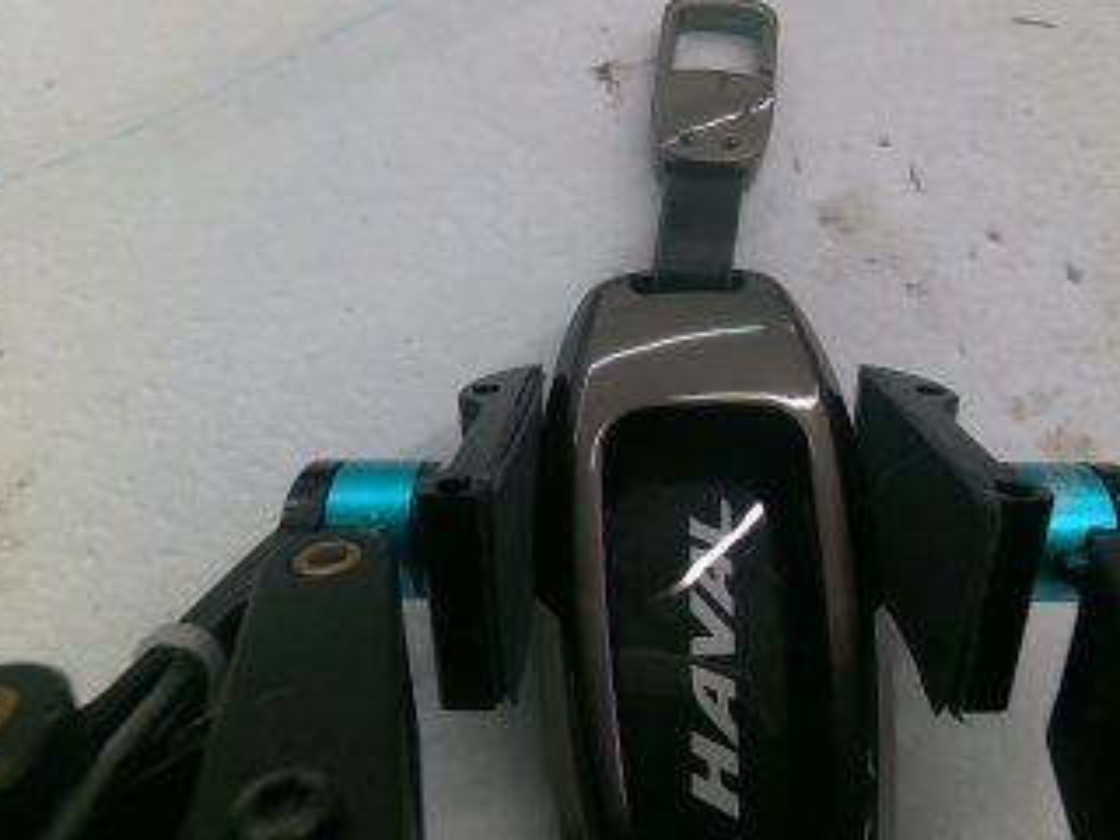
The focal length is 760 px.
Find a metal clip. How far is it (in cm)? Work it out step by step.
Location: (712, 103)
Opposite edges: (657, 81), (772, 89)
Span in the image = sqrt((772 - 657)**2 + (89 - 81)**2) = 115 px
Real span ~ 1.9 cm
Depth = focal length * real span / span in the image = 760 * 1.9 / 115 = 12.6 cm
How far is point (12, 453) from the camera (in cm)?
11.3
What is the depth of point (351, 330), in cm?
12.1
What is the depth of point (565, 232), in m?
0.128
